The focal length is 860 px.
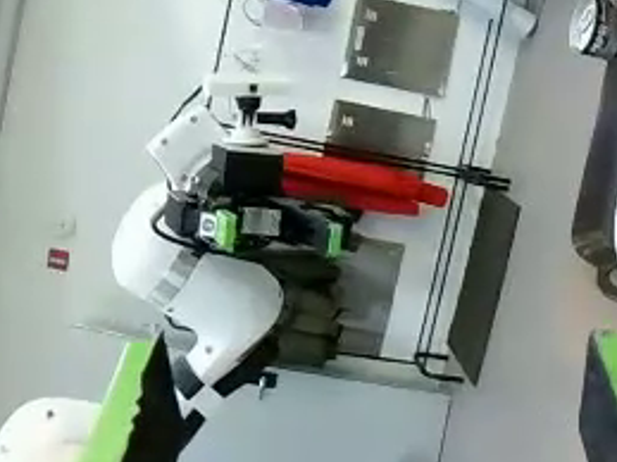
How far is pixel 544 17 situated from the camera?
3840mm

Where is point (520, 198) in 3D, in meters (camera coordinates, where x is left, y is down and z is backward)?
(-0.963, -0.136, -3.864)

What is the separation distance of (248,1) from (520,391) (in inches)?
84.69

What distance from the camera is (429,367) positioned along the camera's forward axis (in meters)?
4.29

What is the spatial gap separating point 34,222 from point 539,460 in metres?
2.65

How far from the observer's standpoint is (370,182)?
4072 millimetres

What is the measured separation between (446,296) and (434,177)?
1.965ft

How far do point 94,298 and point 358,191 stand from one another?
1446 millimetres

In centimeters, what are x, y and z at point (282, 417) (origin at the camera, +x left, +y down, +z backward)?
(13.8, 94.9, -432.6)

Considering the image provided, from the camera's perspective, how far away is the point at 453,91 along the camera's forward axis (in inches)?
160.10

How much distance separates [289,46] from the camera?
4015 millimetres

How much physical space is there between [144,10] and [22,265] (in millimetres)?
1431

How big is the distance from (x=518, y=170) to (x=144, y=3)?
6.361 feet

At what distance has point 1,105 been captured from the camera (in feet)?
13.29

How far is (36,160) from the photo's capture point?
414.9 cm

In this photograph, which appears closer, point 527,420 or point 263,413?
point 527,420

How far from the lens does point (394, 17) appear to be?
3984 millimetres

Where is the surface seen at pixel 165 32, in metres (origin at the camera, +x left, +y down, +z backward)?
(0.687, -0.932, -4.002)

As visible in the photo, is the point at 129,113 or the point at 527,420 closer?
the point at 527,420

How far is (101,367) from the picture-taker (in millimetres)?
4400
